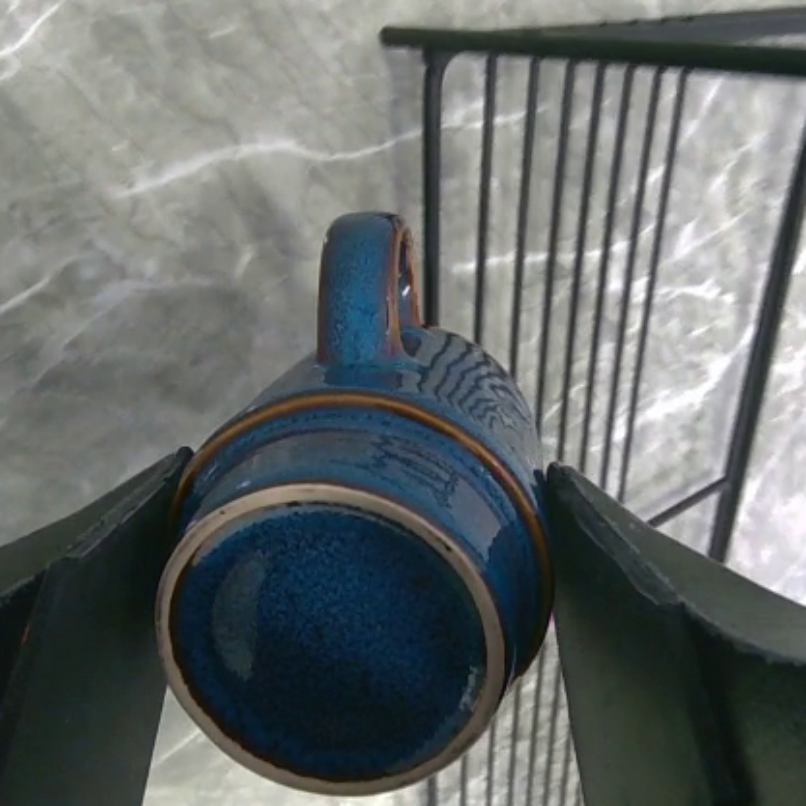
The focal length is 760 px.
Q1. What depth does the camera see the mug at (x=350, y=596) at, in centimeters?
A1. 10.3 centimeters.

Q2. Measure the mug at (x=350, y=596) for me, longest side. Answer in centimeters.
A2. 8.4 centimeters.

Q3. Across, is the mug at (x=350, y=596) bigger than 4 centimeters? Write 1 for yes and 0 for no.
A3. 1

